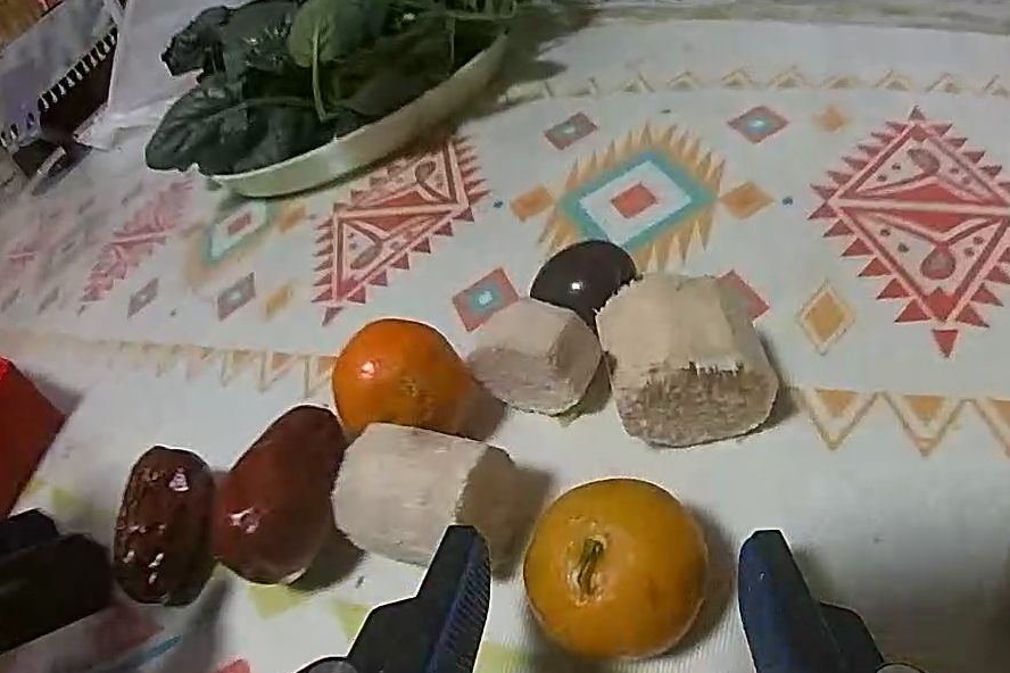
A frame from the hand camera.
After spinning the image half a turn, is the pale cut chunk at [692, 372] on the right-hand side? Answer: no
Which side edge of the image, right or left, would the pale cut chunk reach first if pushed sideways along the shortest route out? Answer: right
